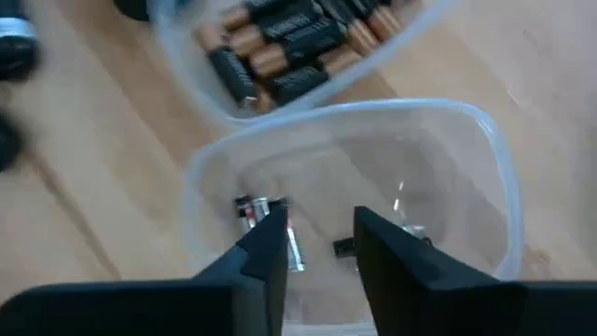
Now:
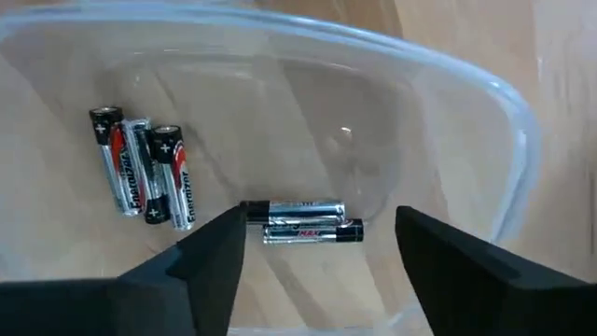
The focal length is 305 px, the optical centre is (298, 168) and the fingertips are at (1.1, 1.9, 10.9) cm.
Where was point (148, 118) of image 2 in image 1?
[266, 196]
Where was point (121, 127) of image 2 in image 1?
[251, 204]
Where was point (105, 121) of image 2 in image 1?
[242, 201]
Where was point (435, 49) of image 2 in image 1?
[425, 100]
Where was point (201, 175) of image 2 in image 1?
[303, 229]
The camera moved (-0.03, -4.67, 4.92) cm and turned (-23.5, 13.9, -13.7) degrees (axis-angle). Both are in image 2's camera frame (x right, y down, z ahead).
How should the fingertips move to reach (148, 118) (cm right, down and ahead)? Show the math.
Match in image 1: (266, 196)
Lens distortion: small
Corrected for the turn = (266, 196) rotated by (23.5, -13.9, 13.7) degrees = (193, 46)
Parallax in y = 46 - 118 = -72 px
Pixels from centre = 46 - 168 = -122 px
Depth = (focal length * move down - pixels from centre * move ahead) / parallax = (305 * (-4.67) - (-122) * 4.92) / (-72) = (-1424.35 - (-600.24)) / (-72) = -824.11 / (-72) = 11.4 cm
Right of the camera = (x - centre x) * depth / focal length = (148 - 298) * 11.4 / 305 = -5.6 cm
Down from the camera = (y - centre y) * depth / focal length = (118 - 168) * 11.4 / 305 = -1.9 cm
Offset = (right, down, depth) - fingertips = (-5.6, -1.9, 11.4) - (1.1, 1.9, 10.9) = (-6.7, -3.8, 0.5) cm
Would closing now pinch that exact spot? no
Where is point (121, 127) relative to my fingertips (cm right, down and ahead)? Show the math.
Match in image 1: (251, 204)
Lens distortion: small
Corrected for the turn = (251, 204) rotated by (23.5, -13.9, 13.7) degrees = (174, 51)
Parallax in y = 51 - 127 = -76 px
Pixels from centre = 51 - 168 = -117 px
Depth = (focal length * move down - pixels from centre * move ahead) / parallax = (305 * (-4.67) - (-117) * 4.92) / (-76) = (-1424.35 - (-575.64)) / (-76) = -848.71 / (-76) = 11.2 cm
Right of the camera = (x - centre x) * depth / focal length = (121 - 298) * 11.2 / 305 = -6.5 cm
Down from the camera = (y - centre y) * depth / focal length = (127 - 168) * 11.2 / 305 = -1.5 cm
Offset = (right, down, depth) - fingertips = (-6.5, -1.5, 11.2) - (1.1, 1.9, 10.9) = (-7.6, -3.4, 0.3) cm
Would closing now pinch that exact spot? no
